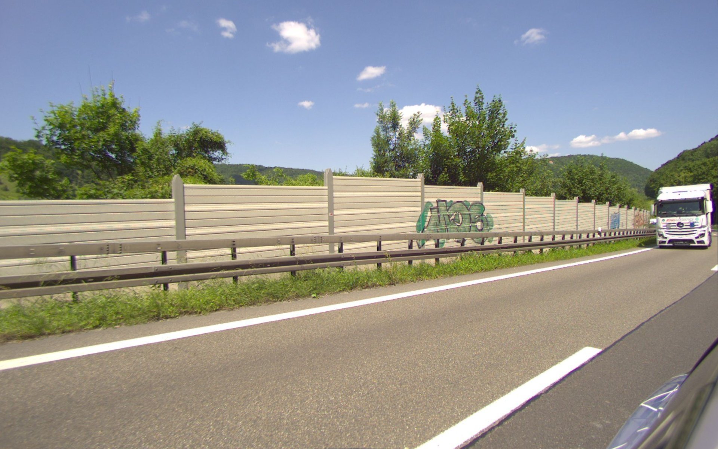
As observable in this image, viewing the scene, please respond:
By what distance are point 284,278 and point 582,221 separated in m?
23.2

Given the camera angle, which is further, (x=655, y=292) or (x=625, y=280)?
(x=625, y=280)

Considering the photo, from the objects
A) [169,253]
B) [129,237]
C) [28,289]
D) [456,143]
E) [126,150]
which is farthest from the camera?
[456,143]

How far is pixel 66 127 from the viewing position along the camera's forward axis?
41.1 feet

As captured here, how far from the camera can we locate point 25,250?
17.5 ft

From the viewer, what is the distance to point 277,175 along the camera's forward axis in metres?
14.1

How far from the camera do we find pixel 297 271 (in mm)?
8110

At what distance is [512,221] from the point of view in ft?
57.3

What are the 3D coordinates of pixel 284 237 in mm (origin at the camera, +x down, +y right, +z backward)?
(351, -1500, -8040)

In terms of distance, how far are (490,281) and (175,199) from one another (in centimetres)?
766

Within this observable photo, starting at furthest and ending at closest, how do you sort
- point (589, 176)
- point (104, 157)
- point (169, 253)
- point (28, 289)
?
point (589, 176) → point (104, 157) → point (169, 253) → point (28, 289)

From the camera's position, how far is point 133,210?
24.5 ft

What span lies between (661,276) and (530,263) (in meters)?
4.12

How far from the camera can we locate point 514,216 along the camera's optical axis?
693 inches

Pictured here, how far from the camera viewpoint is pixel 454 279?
9.89 m

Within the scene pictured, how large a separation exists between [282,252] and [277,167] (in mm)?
5153

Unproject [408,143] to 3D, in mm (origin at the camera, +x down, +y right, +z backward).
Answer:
(-3291, 2438, -16583)

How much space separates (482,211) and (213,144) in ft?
37.2

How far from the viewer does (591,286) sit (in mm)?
8794

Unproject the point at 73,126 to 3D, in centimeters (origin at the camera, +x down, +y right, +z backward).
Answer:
(-312, -973, -1286)

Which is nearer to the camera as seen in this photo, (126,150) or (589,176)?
(126,150)

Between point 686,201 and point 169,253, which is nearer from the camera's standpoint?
point 169,253

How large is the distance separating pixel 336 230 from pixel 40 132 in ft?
33.3
